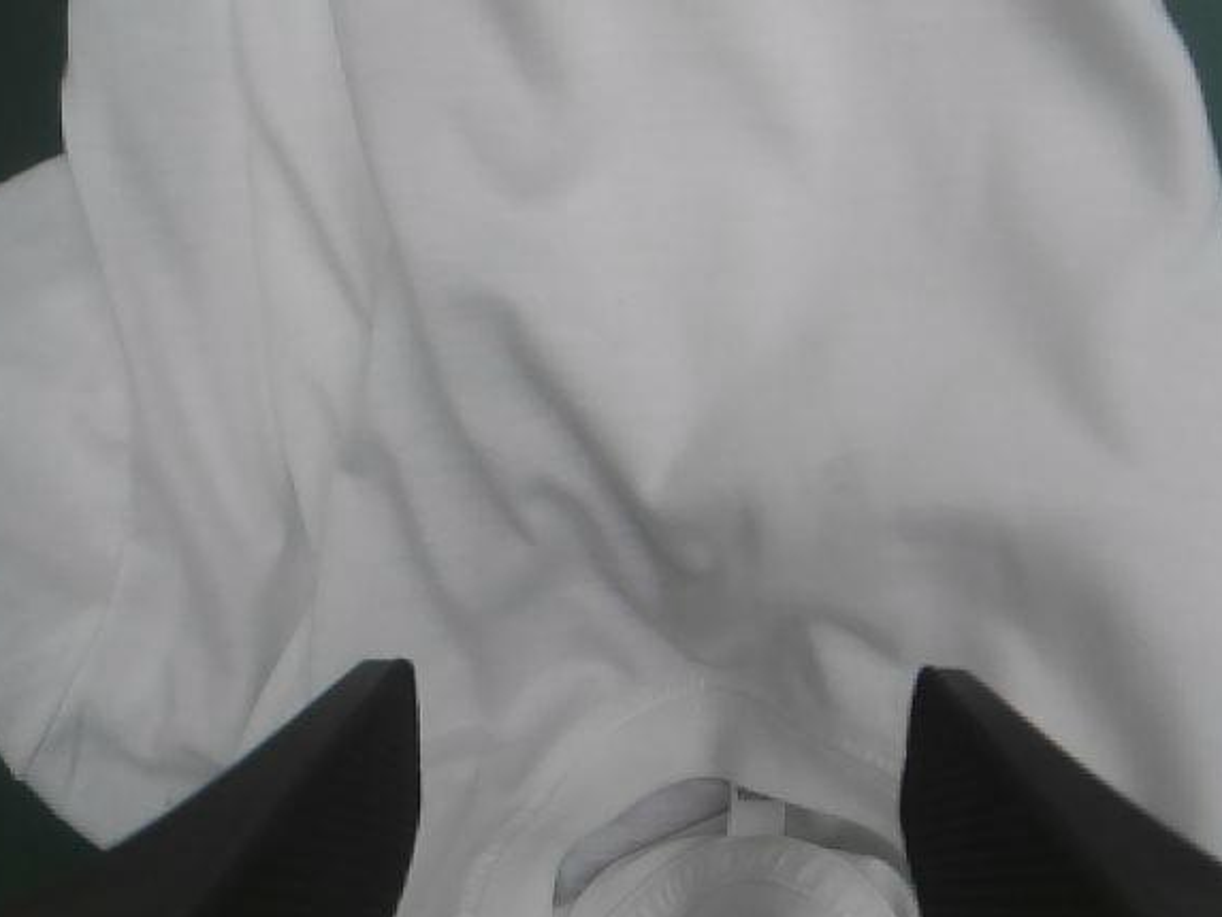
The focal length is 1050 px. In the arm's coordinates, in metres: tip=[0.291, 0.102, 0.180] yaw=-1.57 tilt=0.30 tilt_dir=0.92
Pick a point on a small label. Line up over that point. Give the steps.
Small label: at (758, 802)
Spot straight below the gripper: (767, 544)
Error right in the image ≈ -0.001 m
Error up in the image ≈ -0.060 m
Image right, in the arm's axes = (cos(yaw), sin(yaw)) = (cos(-1.57), sin(-1.57)) = (0.001, -1.000)
Image up, in the arm's axes = (-sin(yaw), cos(yaw)) = (1.000, 0.001)
Move = error right · image right + error up · image up = -0.001 · (0.001, -1.000) + (-0.060) · (1.000, 0.001) = (-0.060, 0.001) m
Target = tip + move = (0.291, 0.102) + (-0.060, 0.001) = (0.231, 0.103) m
Length of the move = √((-0.060)² + 0.001²) = 0.060 m
Already lined up (within 0.02 m)? 0.060 ≥ 0.02, so no
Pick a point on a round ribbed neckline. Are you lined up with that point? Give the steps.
Round ribbed neckline: at (613, 755)
Spot straight below the gripper: (767, 544)
Error right in the image ≈ -0.032 m
Error up in the image ≈ -0.051 m
Image right, in the arm's axes = (cos(yaw), sin(yaw)) = (cos(-1.57), sin(-1.57)) = (0.001, -1.000)
Image up, in the arm's axes = (-sin(yaw), cos(yaw)) = (1.000, 0.001)
Move = error right · image right + error up · image up = -0.032 · (0.001, -1.000) + (-0.051) · (1.000, 0.001) = (-0.051, 0.032) m
Target = tip + move = (0.291, 0.102) + (-0.051, 0.032) = (0.240, 0.134) m
Length of the move = √((-0.051)² + 0.032²) = 0.060 m
Lined up (within 0.02 m)? 0.060 ≥ 0.02, so no
